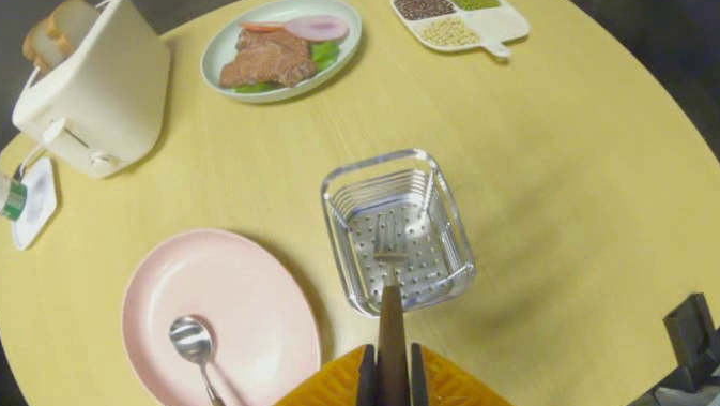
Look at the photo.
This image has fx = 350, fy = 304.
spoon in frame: Yes.
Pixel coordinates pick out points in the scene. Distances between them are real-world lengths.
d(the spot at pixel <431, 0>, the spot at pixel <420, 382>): 47.8 cm.
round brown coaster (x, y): Not visible.
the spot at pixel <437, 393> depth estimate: 9.6 cm.
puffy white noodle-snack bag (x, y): No puffy white noodle-snack bag visible.
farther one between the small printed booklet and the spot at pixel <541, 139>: Not visible.
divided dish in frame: Yes.
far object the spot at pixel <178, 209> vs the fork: The spot at pixel <178, 209>.
